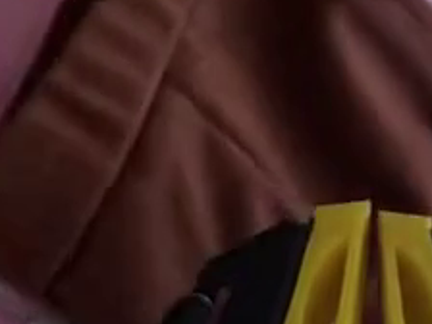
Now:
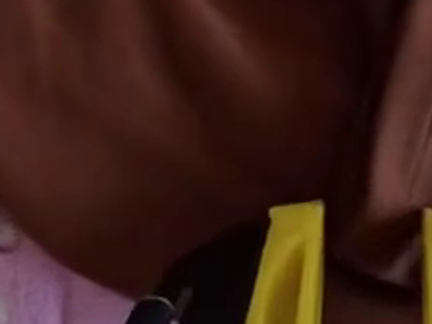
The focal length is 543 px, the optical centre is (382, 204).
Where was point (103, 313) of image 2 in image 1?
out of view
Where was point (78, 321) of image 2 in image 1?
out of view
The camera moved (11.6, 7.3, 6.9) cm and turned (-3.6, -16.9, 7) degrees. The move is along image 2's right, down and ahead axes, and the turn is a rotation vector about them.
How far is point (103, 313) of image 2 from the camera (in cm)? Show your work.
Same point in image 1: out of view, so can't triangulate
Estimated depth ≈ 18.8 cm
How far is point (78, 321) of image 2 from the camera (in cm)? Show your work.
Same point in image 1: out of view, so can't triangulate
Estimated depth ≈ 18.5 cm
